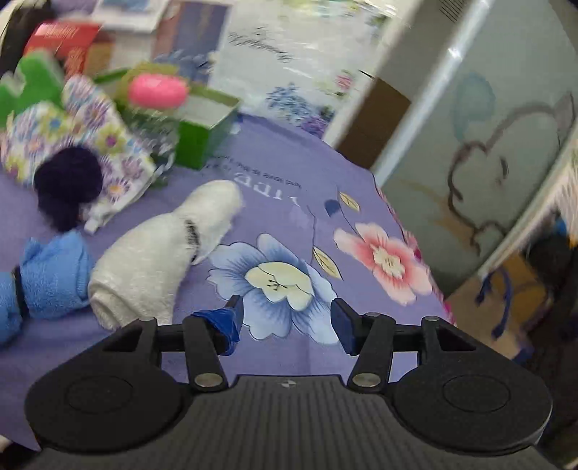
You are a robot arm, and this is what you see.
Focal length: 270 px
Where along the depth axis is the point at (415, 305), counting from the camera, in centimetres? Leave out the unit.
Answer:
32.3
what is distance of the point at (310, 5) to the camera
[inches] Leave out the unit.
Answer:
16.8
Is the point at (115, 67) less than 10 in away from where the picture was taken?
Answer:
no
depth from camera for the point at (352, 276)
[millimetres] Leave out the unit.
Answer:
325
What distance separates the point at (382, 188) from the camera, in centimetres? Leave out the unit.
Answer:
72.4
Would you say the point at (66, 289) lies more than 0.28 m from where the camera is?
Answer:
no
